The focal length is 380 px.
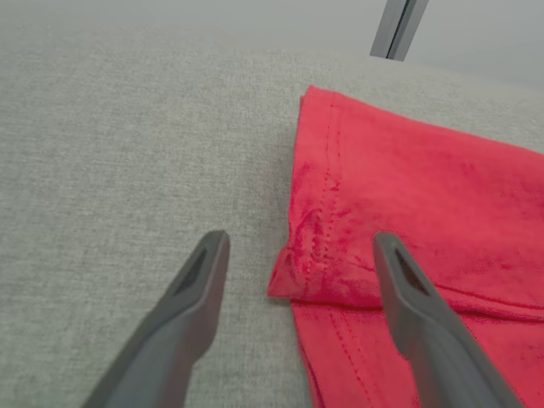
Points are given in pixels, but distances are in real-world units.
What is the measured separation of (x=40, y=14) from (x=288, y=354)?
0.306m

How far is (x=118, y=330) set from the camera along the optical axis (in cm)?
12.2

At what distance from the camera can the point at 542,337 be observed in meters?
0.133

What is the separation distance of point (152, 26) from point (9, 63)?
0.106m

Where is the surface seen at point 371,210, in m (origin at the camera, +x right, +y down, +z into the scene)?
(0.039, 0.002, 0.146)

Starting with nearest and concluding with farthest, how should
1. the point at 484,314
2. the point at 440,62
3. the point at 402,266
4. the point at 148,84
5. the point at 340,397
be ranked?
the point at 402,266, the point at 340,397, the point at 484,314, the point at 148,84, the point at 440,62

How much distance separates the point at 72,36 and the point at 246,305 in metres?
0.236

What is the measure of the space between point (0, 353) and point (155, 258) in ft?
0.168

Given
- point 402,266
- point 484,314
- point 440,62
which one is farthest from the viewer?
point 440,62

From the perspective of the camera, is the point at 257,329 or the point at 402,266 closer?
the point at 402,266

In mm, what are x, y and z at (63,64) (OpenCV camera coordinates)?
(-121, -82, 236)

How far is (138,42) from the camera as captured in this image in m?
0.274

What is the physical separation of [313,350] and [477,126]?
19.9cm

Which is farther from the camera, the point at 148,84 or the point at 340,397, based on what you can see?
the point at 148,84

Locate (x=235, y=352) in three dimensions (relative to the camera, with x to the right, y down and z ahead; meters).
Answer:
(-0.011, 0.047, 0.121)

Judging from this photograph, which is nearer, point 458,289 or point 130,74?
point 458,289

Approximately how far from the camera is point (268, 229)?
0.156m

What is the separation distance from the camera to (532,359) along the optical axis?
0.128 meters

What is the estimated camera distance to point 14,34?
10.32 inches

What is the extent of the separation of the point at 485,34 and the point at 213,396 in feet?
2.290

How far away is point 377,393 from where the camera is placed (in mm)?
114

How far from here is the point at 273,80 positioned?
0.251m

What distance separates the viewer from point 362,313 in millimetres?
134
